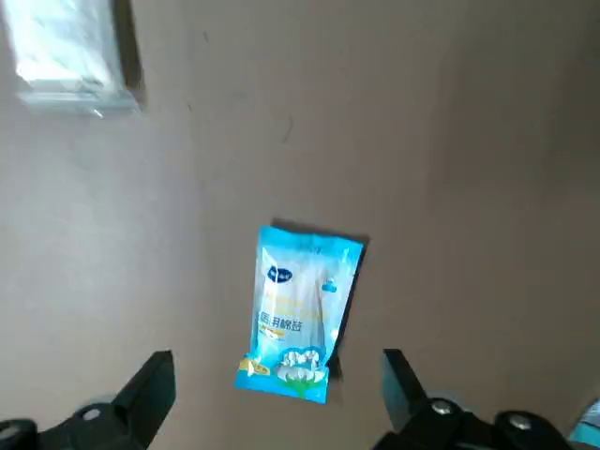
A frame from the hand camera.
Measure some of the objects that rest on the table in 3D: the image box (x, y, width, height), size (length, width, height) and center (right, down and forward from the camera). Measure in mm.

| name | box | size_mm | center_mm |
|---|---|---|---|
| blue cotton swab packet | [235, 227, 129, 176] | [171, 93, 17] | [-4, 90, 353] |

